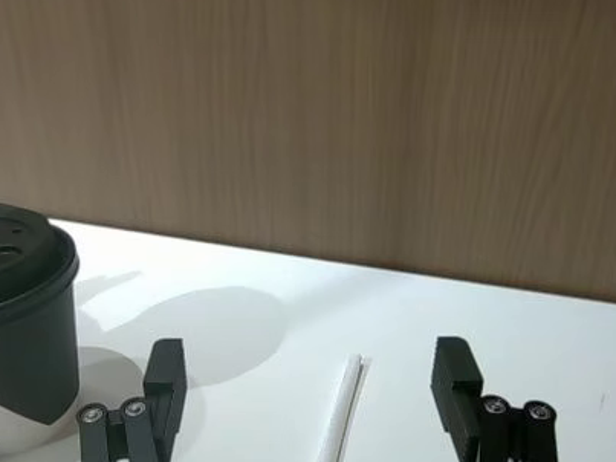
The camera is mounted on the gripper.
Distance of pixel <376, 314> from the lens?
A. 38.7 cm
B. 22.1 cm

A.

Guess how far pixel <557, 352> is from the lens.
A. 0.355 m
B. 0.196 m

A.

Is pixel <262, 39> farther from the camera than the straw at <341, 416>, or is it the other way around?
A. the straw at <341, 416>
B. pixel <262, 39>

B.

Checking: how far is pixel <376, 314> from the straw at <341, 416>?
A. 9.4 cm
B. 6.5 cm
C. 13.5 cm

A.

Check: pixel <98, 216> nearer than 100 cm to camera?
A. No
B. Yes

B.

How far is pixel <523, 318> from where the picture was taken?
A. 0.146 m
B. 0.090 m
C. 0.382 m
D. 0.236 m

C.

